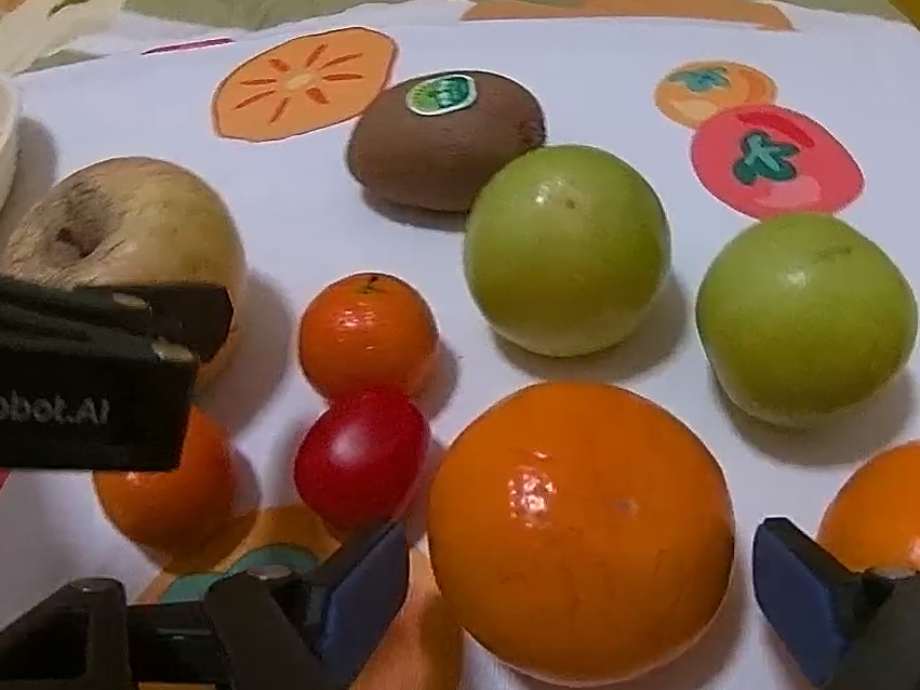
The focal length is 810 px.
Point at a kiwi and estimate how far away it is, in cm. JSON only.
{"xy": [431, 137], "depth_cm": 23.5}
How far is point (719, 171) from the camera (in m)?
0.268
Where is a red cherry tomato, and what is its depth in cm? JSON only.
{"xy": [359, 460], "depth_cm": 17.9}
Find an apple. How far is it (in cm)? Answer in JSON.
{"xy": [804, 318], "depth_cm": 17.4}
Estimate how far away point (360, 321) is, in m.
0.196
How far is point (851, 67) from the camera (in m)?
0.306
